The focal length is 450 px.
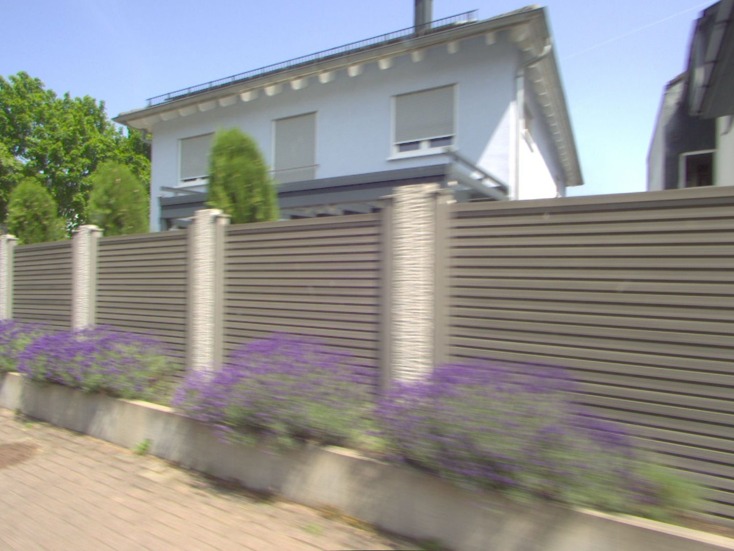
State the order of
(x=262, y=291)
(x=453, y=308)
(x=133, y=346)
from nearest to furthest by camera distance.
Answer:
1. (x=453, y=308)
2. (x=262, y=291)
3. (x=133, y=346)

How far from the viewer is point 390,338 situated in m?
3.37

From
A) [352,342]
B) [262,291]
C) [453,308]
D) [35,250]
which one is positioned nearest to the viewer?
[453,308]

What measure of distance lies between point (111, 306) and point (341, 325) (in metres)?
3.37

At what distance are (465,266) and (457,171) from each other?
243 centimetres

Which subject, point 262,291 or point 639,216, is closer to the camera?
point 639,216

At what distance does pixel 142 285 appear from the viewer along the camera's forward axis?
5.15 meters

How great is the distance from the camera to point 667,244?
2.49 meters

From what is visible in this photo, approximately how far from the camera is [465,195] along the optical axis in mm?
7966

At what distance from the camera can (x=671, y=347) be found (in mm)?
2446

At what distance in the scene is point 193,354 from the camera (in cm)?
459

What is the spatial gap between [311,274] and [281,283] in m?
0.33

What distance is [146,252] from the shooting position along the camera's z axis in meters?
5.14

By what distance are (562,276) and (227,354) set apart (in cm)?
309

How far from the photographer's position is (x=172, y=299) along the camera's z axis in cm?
485

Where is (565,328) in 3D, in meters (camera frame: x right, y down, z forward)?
(1.23, 0.32, 2.76)

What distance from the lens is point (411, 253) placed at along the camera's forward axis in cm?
330

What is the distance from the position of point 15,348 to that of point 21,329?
0.62m

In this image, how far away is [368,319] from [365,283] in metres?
0.28

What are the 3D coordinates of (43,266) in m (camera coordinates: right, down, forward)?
(-4.48, -0.11, 6.36)

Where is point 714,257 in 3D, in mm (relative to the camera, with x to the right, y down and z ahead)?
(1881, -94, 2396)

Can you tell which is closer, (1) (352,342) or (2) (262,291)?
(1) (352,342)

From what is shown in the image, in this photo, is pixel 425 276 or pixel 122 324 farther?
pixel 122 324
